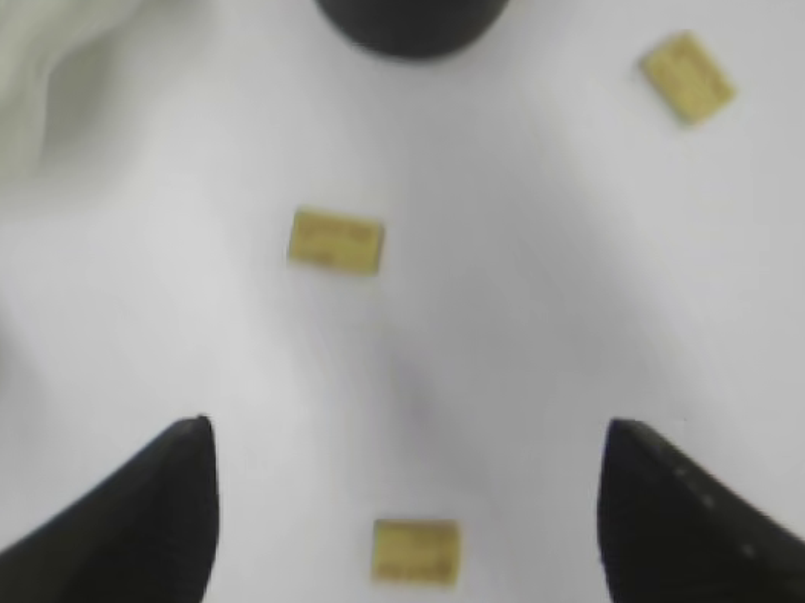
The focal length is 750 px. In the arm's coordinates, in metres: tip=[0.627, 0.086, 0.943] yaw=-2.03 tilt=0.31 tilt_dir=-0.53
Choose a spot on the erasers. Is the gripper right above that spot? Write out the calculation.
Erasers: at (335, 239)
Where the gripper would land: (388, 335)
Error right in the image ≈ -0.020 m
Error up in the image ≈ 0.037 m
Image right, in the arm's axes = (cos(yaw), sin(yaw)) = (cos(-2.03), sin(-2.03)) = (-0.443, -0.896)
Image up, in the arm's axes = (-sin(yaw), cos(yaw)) = (0.896, -0.443)
Move = error right · image right + error up · image up = -0.020 · (-0.443, -0.896) + 0.037 · (0.896, -0.443) = (0.042, 0.002) m
New position = tip + move = (0.627, 0.086) + (0.042, 0.002) = (0.669, 0.088) m
Distance to move = √(0.042² + 0.002²) = 0.042 m
Lined up (within 0.02 m)? 0.042 ≥ 0.02, so no
